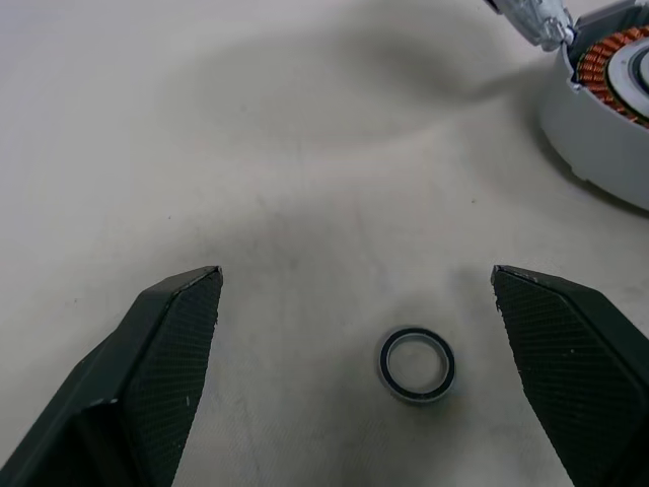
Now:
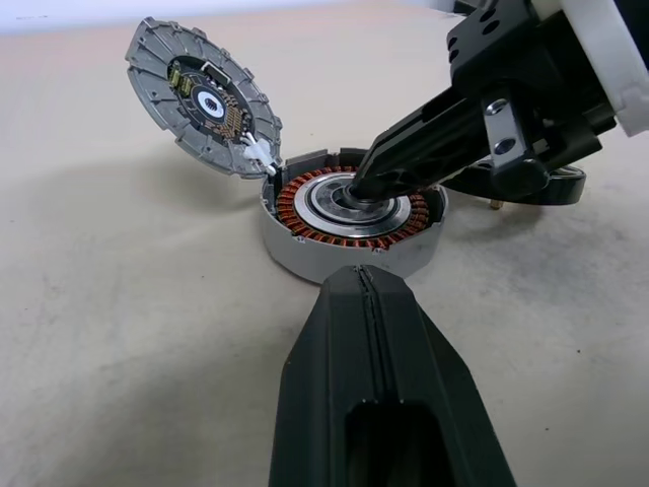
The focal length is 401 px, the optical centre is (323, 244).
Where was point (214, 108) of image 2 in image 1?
out of view
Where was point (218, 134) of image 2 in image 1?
out of view
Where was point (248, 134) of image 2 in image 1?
out of view
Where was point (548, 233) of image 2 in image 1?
out of view
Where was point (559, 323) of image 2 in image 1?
out of view
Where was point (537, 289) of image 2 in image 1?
out of view
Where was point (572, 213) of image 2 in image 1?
out of view
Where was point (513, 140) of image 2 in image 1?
out of view
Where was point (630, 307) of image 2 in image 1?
out of view
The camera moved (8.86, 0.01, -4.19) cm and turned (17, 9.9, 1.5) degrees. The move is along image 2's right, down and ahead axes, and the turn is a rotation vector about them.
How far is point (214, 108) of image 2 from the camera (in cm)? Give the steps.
Same point in image 1: out of view, so can't triangulate
Depth by eye ~ 19.8 cm
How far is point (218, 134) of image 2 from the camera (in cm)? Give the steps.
Same point in image 1: out of view, so can't triangulate
Depth by eye ~ 19.2 cm
